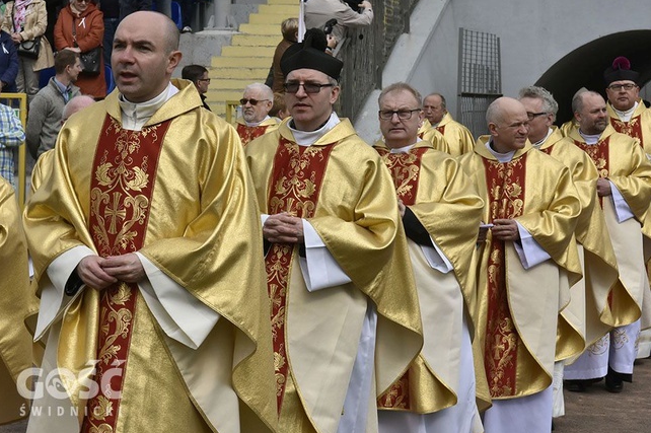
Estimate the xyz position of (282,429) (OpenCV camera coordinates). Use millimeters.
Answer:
(-193, 953, 5956)

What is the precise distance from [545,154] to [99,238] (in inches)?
151

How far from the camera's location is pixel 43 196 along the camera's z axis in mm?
5201

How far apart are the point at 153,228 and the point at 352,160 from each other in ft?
4.61

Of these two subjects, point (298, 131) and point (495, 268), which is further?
point (495, 268)

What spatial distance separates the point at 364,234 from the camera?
5.97m

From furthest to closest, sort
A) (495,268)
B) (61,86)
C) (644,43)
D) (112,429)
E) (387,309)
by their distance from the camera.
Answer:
(644,43)
(61,86)
(495,268)
(387,309)
(112,429)

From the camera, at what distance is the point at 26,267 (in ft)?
21.7

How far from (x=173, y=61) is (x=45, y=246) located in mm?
862

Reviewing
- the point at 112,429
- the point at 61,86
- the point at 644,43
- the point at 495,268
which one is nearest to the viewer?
the point at 112,429

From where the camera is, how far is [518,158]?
810 centimetres

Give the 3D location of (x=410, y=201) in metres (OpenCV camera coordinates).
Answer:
(0.45, -0.08, 7.11)

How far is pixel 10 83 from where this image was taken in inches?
486

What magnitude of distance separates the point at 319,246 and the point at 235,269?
93 centimetres

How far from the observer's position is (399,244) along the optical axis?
6266 millimetres

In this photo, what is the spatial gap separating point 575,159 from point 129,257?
15.6ft

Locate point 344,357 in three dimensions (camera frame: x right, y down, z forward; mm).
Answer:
(86, 645, 6094)

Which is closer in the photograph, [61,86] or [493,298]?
[493,298]

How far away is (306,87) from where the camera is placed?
20.3 ft

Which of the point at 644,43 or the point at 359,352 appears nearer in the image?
the point at 359,352

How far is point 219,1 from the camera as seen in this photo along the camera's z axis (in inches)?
677

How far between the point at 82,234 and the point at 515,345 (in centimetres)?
362

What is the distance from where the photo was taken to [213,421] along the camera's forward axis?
4.99 meters
